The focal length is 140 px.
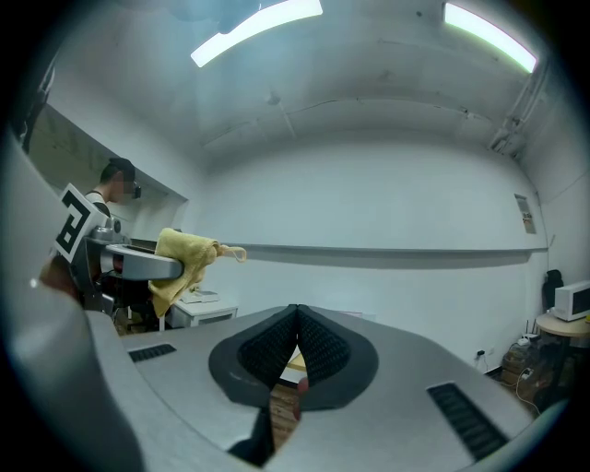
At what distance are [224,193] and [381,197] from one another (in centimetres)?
205.8

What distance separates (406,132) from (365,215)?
4.835ft

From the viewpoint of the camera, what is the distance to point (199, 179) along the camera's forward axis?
2.12 m

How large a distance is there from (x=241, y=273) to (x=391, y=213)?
1726 millimetres

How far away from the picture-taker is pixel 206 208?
196.0 centimetres

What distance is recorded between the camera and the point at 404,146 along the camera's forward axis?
1.26 metres

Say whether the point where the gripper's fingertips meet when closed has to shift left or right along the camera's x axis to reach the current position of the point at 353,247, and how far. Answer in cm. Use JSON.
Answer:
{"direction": "right", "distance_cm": 49.0}

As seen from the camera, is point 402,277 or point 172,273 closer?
point 172,273

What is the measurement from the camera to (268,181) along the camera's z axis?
66.53 inches

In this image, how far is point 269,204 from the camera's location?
1.56 m

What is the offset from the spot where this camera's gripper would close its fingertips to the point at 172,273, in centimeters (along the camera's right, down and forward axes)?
(-14.9, -0.6, 3.2)

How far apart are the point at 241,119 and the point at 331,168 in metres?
1.56

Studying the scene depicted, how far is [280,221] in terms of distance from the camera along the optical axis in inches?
56.41

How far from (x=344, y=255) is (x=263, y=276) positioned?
34.83 inches

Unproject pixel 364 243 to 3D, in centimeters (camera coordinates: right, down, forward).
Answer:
(57.6, 6.5, 110.6)

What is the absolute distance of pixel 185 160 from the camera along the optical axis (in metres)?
1.84

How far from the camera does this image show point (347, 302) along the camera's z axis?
1138mm

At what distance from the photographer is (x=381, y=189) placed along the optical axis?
47.47 inches

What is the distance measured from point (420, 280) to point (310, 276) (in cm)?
104.3

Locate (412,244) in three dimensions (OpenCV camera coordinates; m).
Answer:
(0.972, 0.072, 0.967)

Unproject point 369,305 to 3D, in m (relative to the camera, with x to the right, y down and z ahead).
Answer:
(0.638, 0.610, 1.067)

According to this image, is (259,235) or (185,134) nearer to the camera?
(259,235)

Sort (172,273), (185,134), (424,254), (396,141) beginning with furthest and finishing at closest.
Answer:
(185,134) → (396,141) → (424,254) → (172,273)

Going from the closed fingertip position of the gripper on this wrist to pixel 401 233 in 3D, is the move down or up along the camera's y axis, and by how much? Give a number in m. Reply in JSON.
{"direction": "up", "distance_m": 0.074}

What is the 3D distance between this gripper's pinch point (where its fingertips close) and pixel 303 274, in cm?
128.7

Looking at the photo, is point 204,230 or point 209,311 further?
point 204,230

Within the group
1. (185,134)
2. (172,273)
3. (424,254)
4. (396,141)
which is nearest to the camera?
(172,273)
